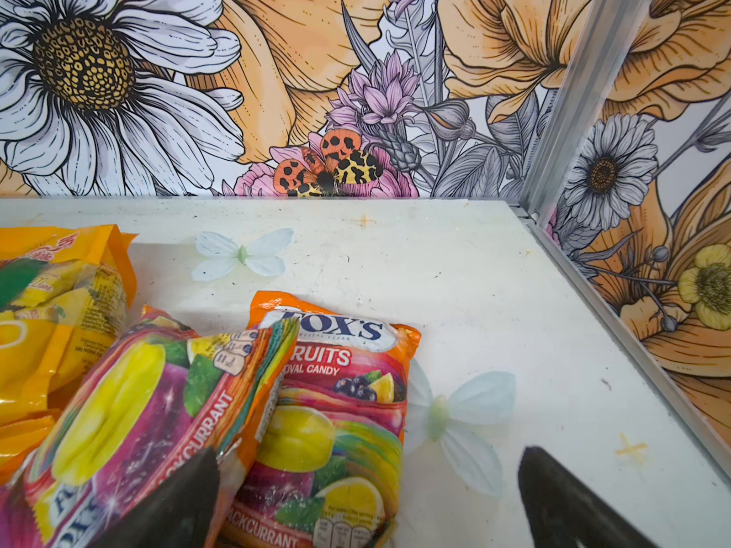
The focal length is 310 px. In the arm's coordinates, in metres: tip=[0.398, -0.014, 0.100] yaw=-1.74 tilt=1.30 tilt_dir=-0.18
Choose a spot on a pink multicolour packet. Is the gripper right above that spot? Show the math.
Pink multicolour packet: at (138, 427)
Spot straight below the gripper: (361, 522)
Offset right in the image ≈ -0.084 m
Offset up in the image ≈ 0.017 m
Image right, in the arm's axes = (cos(yaw), sin(yaw)) = (cos(-1.74), sin(-1.74)) = (-0.168, -0.986)
Image up, in the arm's axes = (-sin(yaw), cos(yaw)) = (0.986, -0.168)
Move = offset right × image right + offset up × image up = -0.084 × (-0.168, -0.986) + 0.017 × (0.986, -0.168) = (0.031, 0.080) m
Goal = tip + move = (0.398, -0.014) + (0.031, 0.080) = (0.429, 0.066) m
Length of the move = √(0.031² + 0.080²) = 0.086 m
Lined up (within 0.02 m)? 0.086 ≥ 0.02, so no
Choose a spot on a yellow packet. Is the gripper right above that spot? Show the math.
Yellow packet: at (10, 331)
Spot straight below the gripper: (361, 522)
Offset right in the image ≈ -0.196 m
Offset up in the image ≈ 0.077 m
Image right, in the arm's axes = (cos(yaw), sin(yaw)) = (cos(-1.74), sin(-1.74)) = (-0.168, -0.986)
Image up, in the arm's axes = (-sin(yaw), cos(yaw)) = (0.986, -0.168)
Move = offset right × image right + offset up × image up = -0.196 × (-0.168, -0.986) + 0.077 × (0.986, -0.168) = (0.109, 0.180) m
Goal = tip + move = (0.398, -0.014) + (0.109, 0.180) = (0.507, 0.166) m
Length of the move = √(0.109² + 0.180²) = 0.210 m
Lined up (within 0.02 m)? 0.210 ≥ 0.02, so no
